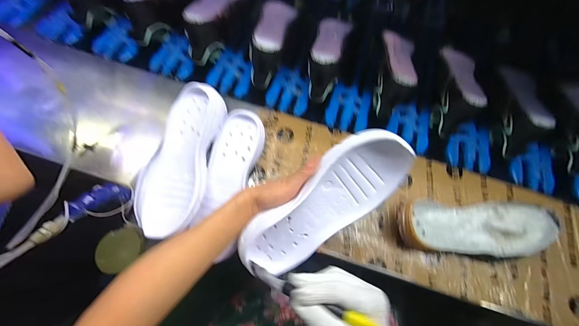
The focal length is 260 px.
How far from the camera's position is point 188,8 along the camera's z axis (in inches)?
21.08

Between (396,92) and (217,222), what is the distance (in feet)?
1.409

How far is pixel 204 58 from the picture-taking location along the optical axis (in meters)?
0.580

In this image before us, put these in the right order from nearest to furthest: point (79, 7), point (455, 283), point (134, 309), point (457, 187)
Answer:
point (134, 309), point (455, 283), point (457, 187), point (79, 7)

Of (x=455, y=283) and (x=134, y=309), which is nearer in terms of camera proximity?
(x=134, y=309)

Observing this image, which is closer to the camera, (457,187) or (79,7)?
(457,187)

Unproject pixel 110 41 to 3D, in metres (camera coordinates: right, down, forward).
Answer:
(-0.423, -0.287, 0.617)

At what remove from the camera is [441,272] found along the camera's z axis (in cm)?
45.3

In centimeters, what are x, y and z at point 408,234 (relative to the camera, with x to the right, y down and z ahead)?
(19.2, 11.5, 42.1)

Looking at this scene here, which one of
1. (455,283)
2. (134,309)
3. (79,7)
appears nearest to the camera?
(134,309)

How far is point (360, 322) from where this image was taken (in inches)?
10.79

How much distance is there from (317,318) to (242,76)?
1.681 ft

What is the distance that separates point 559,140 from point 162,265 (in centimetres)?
82.2

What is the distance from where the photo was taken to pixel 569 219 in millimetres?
503

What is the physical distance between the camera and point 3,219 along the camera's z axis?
0.506m

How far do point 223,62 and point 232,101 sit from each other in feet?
0.372

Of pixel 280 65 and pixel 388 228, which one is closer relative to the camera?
pixel 388 228

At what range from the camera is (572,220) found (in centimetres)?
50.3

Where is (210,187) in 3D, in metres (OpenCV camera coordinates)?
(-0.136, 0.043, 0.452)

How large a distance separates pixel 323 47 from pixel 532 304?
0.593 metres

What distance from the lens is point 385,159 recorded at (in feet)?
1.047

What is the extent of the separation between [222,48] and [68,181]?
16.32 inches

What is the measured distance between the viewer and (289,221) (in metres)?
0.358
